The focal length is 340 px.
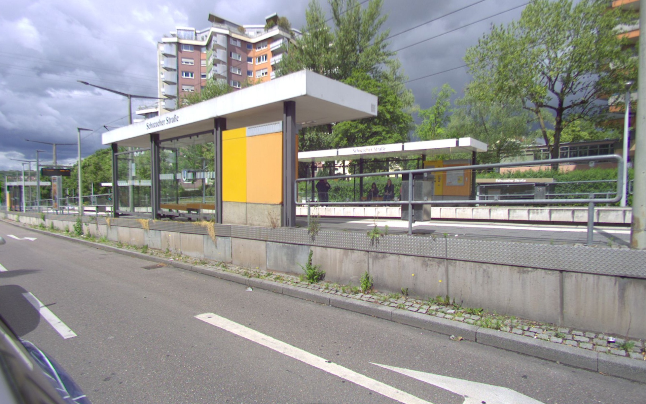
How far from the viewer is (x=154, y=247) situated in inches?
396

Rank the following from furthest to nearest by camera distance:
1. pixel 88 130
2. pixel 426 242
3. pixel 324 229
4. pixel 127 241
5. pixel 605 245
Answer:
1. pixel 88 130
2. pixel 127 241
3. pixel 324 229
4. pixel 426 242
5. pixel 605 245

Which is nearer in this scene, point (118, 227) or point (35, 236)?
point (118, 227)

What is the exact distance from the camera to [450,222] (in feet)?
20.4

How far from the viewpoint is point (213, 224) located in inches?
309

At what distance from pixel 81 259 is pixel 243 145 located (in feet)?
20.7

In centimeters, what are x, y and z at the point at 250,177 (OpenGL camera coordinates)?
(-140, 46, -698)

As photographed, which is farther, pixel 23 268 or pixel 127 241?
pixel 127 241

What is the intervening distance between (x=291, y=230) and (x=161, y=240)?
5.43 meters

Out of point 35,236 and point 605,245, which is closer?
point 605,245

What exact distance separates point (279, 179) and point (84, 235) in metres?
13.0

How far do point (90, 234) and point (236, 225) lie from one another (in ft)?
35.4

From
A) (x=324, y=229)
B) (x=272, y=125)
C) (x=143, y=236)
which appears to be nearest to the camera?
(x=324, y=229)

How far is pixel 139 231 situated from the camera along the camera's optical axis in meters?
10.9

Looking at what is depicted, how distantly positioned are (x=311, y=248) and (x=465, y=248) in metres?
2.57

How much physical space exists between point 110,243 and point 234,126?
717 centimetres

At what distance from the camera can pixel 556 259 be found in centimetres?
349

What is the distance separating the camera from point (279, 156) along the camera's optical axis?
6388 mm

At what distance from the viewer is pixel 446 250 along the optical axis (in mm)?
4231

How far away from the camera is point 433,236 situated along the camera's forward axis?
171 inches

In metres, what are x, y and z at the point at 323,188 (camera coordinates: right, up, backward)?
(0.29, 0.70, -19.03)

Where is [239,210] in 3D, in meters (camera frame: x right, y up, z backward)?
(-1.69, -0.21, -7.25)

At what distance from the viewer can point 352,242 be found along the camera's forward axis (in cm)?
521
